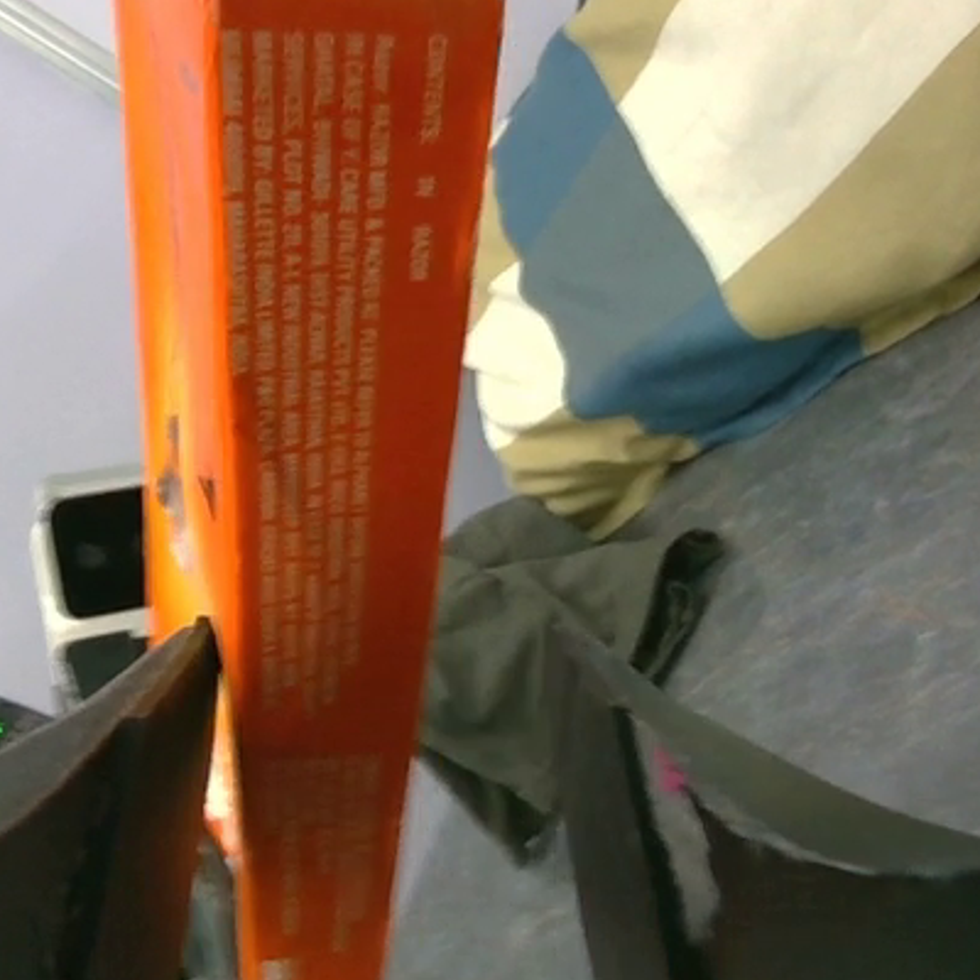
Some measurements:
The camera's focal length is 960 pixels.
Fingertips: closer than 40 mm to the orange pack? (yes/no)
No

